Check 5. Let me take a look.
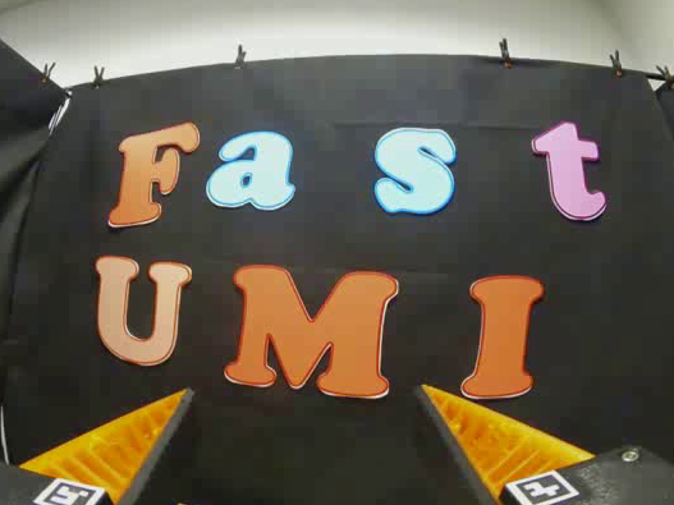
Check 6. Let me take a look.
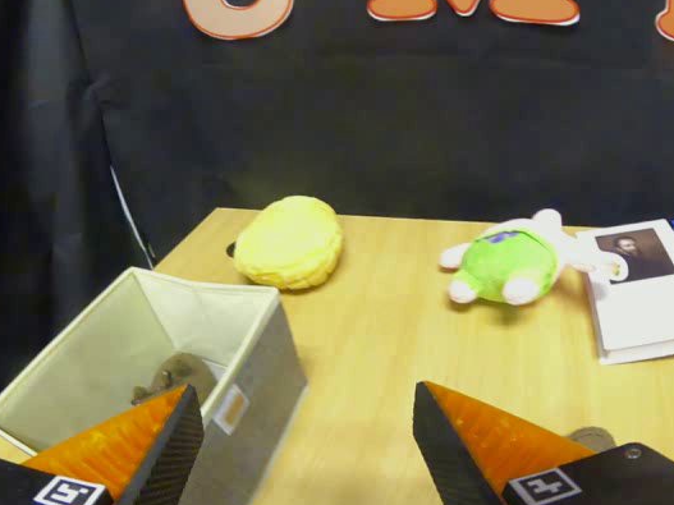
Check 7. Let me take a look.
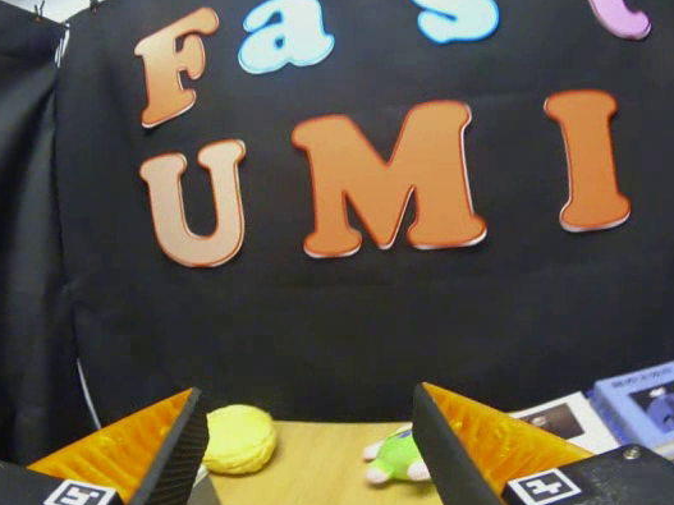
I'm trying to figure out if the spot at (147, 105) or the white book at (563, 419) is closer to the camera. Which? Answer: white book at (563, 419)
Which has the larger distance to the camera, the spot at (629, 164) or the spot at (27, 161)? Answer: spot at (27, 161)
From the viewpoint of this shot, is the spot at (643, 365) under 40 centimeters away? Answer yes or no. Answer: no
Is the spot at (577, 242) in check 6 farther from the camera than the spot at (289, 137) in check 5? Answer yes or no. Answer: no
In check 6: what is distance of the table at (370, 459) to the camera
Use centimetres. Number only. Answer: 37.3
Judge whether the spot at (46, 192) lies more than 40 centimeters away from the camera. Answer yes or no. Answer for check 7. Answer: yes
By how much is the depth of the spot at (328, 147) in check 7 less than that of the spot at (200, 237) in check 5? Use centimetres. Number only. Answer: 15.9
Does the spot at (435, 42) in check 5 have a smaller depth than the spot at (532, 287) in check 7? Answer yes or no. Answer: no
